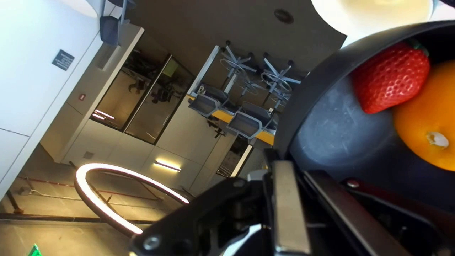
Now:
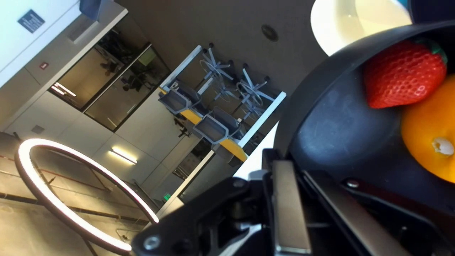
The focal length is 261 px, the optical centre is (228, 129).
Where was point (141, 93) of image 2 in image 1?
[172, 103]
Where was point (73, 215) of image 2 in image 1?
[133, 227]
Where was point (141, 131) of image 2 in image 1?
[179, 139]
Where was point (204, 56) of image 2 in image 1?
[223, 54]
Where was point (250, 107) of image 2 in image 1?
[279, 95]
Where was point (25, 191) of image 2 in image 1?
[88, 212]
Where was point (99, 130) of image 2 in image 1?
[141, 146]
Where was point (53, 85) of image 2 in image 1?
[93, 112]
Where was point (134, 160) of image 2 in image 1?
[178, 168]
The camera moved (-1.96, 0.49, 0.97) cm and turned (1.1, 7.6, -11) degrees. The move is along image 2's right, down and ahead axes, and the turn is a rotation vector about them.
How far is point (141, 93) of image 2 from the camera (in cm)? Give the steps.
Same point in image 1: (172, 103)
Lens distortion: small
With the camera's turn undone = (172, 103) rotated by (-1.1, -7.6, 11) degrees = (141, 93)
Disparity in x = 141 - 141 = 0 px, too small to triangulate
Estimated depth ≈ 656.9 cm
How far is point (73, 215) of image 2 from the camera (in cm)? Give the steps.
Same point in image 1: (133, 227)
Lens distortion: small
With the camera's turn undone = (133, 227) rotated by (-1.1, -7.6, 11) degrees = (72, 214)
Disparity in x = 72 - 73 = -1 px, too small to triangulate
Estimated depth ≈ 273.3 cm
